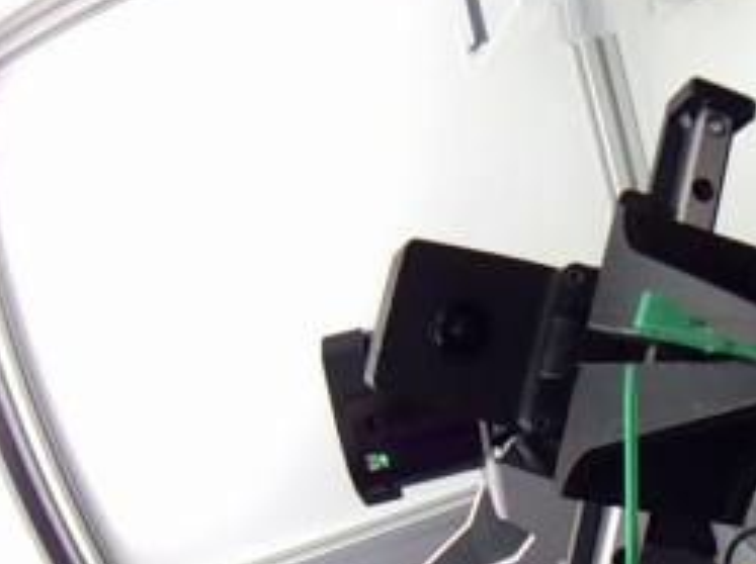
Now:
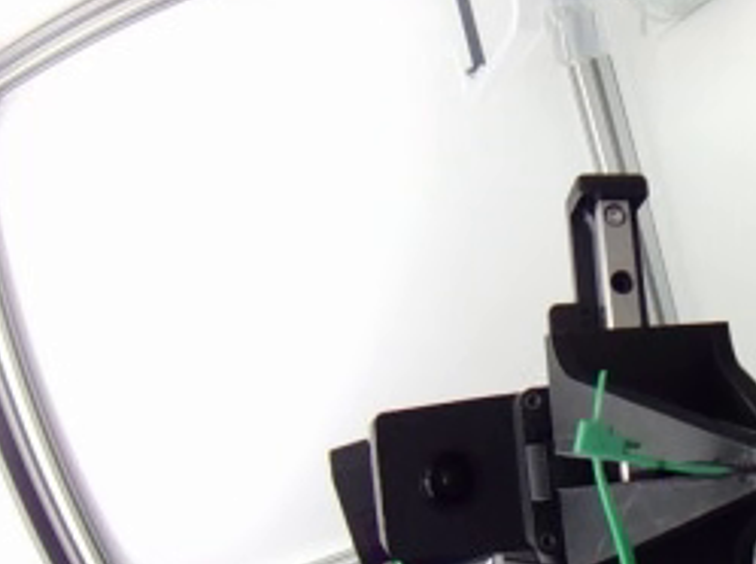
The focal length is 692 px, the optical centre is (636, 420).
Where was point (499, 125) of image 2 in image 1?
[501, 104]
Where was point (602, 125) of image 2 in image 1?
[607, 107]
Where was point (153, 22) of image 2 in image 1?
out of view
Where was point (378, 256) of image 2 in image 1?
[375, 235]
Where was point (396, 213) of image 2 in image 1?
[394, 192]
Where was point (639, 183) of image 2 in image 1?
moved
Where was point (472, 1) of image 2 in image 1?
out of view
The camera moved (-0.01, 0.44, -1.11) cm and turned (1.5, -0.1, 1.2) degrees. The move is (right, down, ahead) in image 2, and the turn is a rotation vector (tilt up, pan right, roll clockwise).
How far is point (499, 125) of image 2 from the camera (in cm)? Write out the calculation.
In image 1: (501, 104)
Lens distortion: too large to triangulate
Depth by eye: about 70.3 cm
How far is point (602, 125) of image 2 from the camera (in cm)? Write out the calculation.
In image 1: (607, 107)
Lens distortion: too large to triangulate
Depth by eye: about 70.3 cm
